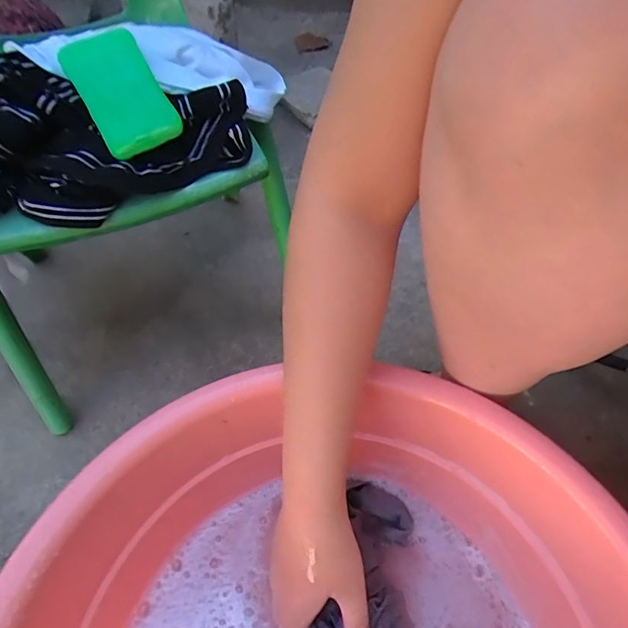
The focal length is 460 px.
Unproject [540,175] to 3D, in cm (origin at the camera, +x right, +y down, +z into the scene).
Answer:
(8.2, -5.0, 16.8)

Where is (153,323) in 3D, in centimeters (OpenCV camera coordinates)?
(-22.4, 1.4, 64.6)

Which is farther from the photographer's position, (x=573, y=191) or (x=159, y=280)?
(x=159, y=280)

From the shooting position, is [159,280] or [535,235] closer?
[535,235]

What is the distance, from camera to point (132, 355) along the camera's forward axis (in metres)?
0.614

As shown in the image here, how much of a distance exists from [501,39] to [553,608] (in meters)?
0.418

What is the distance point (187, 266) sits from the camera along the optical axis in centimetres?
71.0

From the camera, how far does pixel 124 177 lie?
0.367m

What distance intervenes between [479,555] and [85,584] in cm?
33.6

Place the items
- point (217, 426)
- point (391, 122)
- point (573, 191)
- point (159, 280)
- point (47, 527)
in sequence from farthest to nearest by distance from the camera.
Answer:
point (159, 280) → point (217, 426) → point (47, 527) → point (391, 122) → point (573, 191)

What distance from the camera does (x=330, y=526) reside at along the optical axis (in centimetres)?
33.1

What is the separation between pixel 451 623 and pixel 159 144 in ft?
1.548

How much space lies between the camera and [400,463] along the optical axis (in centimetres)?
44.8

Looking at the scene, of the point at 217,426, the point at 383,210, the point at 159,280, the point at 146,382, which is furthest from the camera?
the point at 159,280

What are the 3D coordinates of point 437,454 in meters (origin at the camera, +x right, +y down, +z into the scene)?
(0.114, 0.129, 0.425)

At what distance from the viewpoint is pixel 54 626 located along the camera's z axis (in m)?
0.317

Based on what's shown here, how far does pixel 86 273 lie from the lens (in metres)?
0.677

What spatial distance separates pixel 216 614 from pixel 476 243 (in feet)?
1.239

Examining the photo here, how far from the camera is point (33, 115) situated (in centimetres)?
35.5

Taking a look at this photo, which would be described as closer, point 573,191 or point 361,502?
point 573,191

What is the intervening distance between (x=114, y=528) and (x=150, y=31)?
0.424m

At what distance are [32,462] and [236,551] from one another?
0.264 meters

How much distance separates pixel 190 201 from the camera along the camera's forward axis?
406mm
